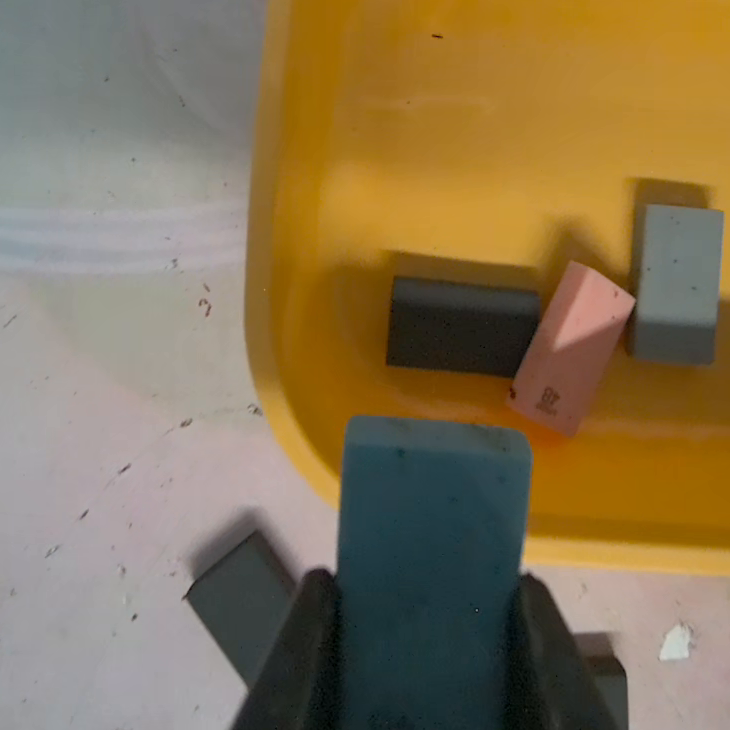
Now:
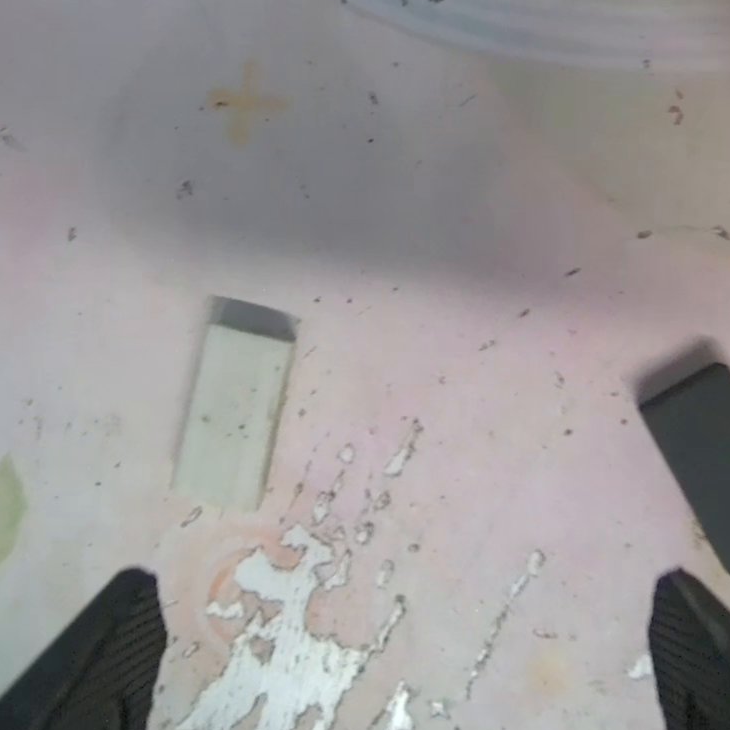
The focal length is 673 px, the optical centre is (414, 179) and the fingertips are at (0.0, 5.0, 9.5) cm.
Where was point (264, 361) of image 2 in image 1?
out of view
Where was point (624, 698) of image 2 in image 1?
out of view
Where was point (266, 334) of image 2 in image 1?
out of view
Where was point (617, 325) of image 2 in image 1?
[170, 511]
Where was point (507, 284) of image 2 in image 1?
[65, 491]
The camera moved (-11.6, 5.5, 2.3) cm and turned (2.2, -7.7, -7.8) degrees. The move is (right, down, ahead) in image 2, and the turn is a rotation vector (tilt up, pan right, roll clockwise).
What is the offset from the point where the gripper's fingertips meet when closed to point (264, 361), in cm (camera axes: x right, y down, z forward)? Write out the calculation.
Same point in image 1: out of view, so can't triangulate
Depth by eye ≈ 18.5 cm
Right of the camera ≈ -4.1 cm
Down from the camera ≈ 4.6 cm
From the fingertips = (right, down, depth) - fingertips = (-4.1, 4.6, 18.5) - (0.0, 5.0, 9.5) = (-4.1, -0.4, 9.0) cm
Would the fingertips close on that exact spot? no
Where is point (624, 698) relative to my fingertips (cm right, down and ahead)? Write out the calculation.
Same point in image 1: out of view, so can't triangulate
Depth by eye ≈ 17.7 cm
Right of the camera ≈ 5.6 cm
Down from the camera ≈ 12.8 cm
From the fingertips = (right, down, depth) - fingertips = (5.6, 12.8, 17.7) - (0.0, 5.0, 9.5) = (5.6, 7.8, 8.2) cm
Would the fingertips close on that exact spot? no
